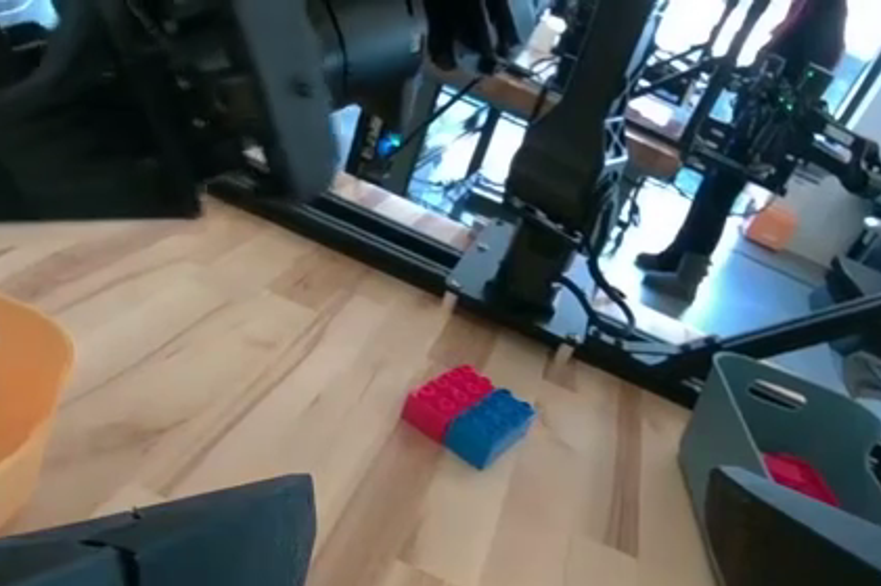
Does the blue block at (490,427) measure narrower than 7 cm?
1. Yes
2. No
1
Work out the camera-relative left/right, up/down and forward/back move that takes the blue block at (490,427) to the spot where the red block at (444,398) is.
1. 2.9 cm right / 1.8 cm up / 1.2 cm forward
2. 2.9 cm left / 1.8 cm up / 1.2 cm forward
2
